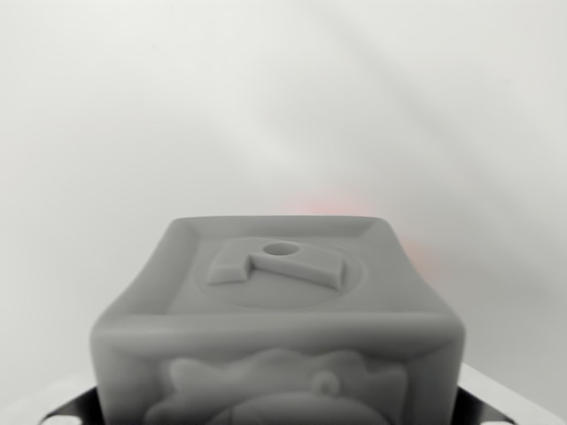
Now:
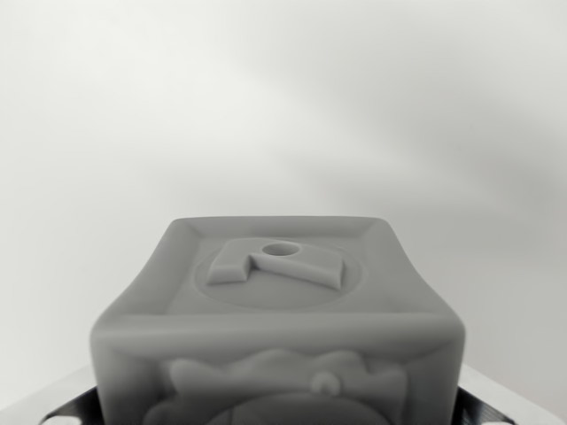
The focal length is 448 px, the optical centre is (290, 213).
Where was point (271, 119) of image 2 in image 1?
out of view
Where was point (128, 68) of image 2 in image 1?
out of view
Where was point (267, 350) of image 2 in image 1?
moved
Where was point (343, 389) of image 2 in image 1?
moved
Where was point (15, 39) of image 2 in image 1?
out of view
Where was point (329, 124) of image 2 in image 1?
out of view
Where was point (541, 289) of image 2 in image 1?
[393, 60]
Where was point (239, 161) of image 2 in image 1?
out of view
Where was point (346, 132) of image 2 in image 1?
out of view
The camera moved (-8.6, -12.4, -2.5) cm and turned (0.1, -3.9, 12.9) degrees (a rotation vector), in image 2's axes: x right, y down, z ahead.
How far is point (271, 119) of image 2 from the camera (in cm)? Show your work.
Match in image 1: out of view, so can't triangulate
Depth ≈ 21.5 cm
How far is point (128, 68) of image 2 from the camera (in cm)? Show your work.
Match in image 1: out of view, so can't triangulate
Depth ≈ 20.9 cm
